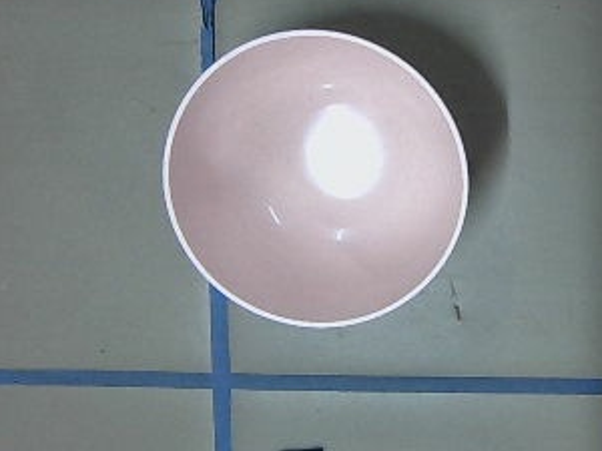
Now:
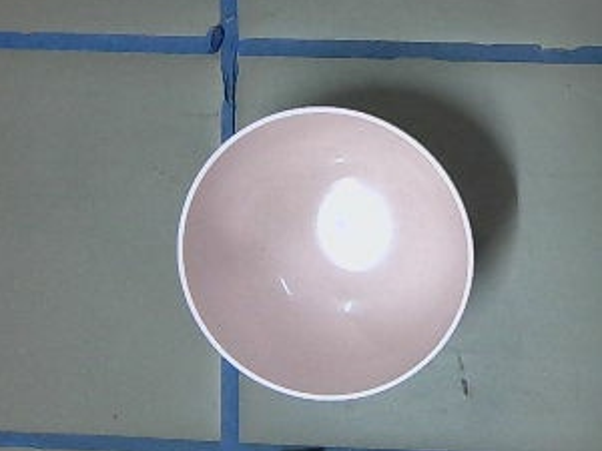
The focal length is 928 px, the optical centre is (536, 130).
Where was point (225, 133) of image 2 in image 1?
[206, 60]
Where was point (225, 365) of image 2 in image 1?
[215, 296]
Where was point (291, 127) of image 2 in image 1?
[276, 52]
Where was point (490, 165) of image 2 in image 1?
[480, 89]
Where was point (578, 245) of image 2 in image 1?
[570, 169]
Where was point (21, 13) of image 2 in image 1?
out of view
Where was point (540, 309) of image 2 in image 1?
[532, 234]
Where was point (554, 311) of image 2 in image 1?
[547, 235]
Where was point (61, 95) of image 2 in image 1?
[31, 23]
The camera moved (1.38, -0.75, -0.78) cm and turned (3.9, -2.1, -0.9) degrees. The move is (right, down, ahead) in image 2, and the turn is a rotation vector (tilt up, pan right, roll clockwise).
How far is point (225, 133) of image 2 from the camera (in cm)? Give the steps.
In image 1: (206, 60)
Lens distortion: small
Corrected for the turn = (206, 60) rotated by (-3.9, 2.1, 0.9) degrees = (245, 119)
Parallax in x = 245 - 225 = 20 px
Pixels from centre = 245 - 536 = -291 px
Depth = (focal length * move right - pixels from centre * move ahead) / parallax = (928 * 1.38 - (-291) * (-0.78)) / 20 = (1280.64 - 226.98) / 20 = 1053.66 / 20 = 52.7 cm
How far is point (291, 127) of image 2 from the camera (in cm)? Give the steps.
In image 1: (276, 52)
Lens distortion: small
Corrected for the turn = (276, 52) rotated by (-3.9, 2.1, 0.9) degrees = (314, 112)
Parallax in x = 314 - 291 = 23 px
Pixels from centre = 314 - 536 = -222 px
Depth = (focal length * move right - pixels from centre * move ahead) / parallax = (928 * 1.38 - (-222) * (-0.78)) / 23 = (1280.64 - 173.16) / 23 = 1107.48 / 23 = 48.2 cm
